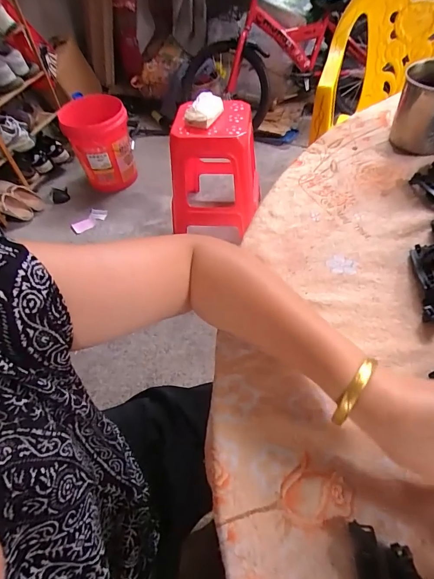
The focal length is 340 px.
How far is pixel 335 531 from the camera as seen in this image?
24.7 centimetres

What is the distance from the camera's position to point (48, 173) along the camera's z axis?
1.626 meters

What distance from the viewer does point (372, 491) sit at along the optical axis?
259 mm

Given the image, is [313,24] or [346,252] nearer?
[346,252]

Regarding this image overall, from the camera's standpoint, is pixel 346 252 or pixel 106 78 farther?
pixel 106 78

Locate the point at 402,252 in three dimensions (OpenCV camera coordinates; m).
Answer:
(0.210, -0.042, 0.388)

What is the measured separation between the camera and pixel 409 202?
0.434 meters

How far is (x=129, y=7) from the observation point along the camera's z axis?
57.69 inches

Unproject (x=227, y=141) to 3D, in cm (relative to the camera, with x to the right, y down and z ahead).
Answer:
(3.5, -50.0, 115.8)

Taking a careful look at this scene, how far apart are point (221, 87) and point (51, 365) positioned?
1887 mm

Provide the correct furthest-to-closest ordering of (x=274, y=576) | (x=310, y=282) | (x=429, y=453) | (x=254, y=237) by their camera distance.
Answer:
(x=254, y=237) > (x=310, y=282) > (x=274, y=576) > (x=429, y=453)

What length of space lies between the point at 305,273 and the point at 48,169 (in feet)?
5.335

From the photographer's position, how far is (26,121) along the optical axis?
1494 mm

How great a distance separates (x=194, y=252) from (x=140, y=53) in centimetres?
175.9

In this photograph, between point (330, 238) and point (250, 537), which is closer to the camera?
point (250, 537)

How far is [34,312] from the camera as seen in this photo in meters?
0.231

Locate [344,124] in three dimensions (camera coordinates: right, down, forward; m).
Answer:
(0.206, -0.266, 0.553)

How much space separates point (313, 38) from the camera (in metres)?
1.871

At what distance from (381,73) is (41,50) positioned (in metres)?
1.432

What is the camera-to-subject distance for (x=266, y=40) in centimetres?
165.2

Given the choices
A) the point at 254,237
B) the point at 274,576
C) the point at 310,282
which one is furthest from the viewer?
the point at 254,237

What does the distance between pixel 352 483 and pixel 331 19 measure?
2249 millimetres

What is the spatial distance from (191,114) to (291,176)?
2.623 feet
